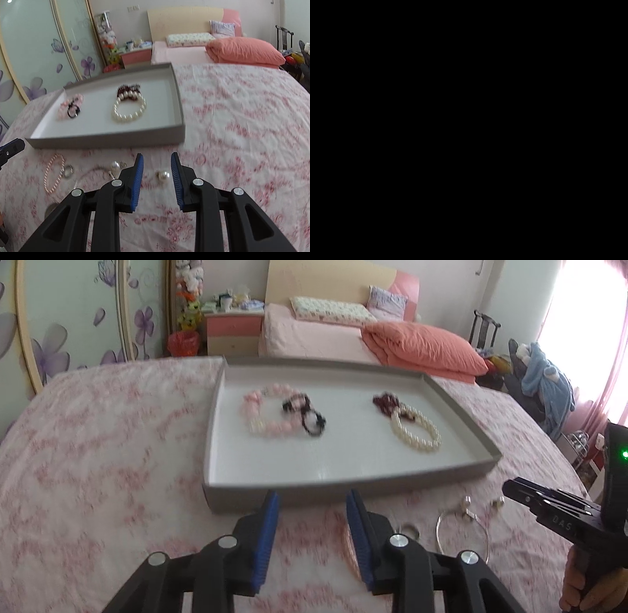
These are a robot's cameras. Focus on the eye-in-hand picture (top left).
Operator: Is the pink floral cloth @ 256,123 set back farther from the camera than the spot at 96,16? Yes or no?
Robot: no
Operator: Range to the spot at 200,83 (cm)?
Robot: approx. 27.0 cm
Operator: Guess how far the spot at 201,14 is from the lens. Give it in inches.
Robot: approx. 55.6 in
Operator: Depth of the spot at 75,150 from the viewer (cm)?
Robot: approx. 19.4 cm
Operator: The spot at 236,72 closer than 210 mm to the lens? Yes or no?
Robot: no
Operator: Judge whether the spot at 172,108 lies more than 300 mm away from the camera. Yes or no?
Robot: no
